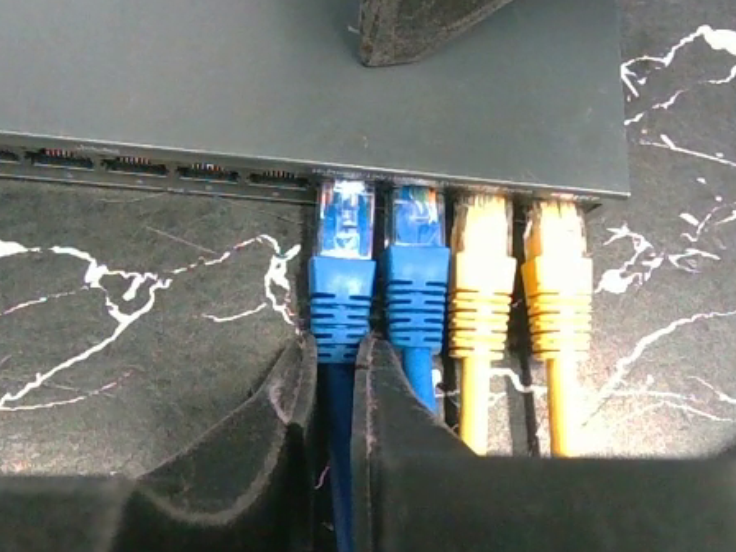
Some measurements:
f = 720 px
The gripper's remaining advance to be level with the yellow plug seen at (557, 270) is 0.6 inches.
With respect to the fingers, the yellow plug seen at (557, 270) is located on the right.
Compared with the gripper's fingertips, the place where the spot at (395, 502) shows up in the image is lower.
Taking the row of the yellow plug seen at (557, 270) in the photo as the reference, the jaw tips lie below it.
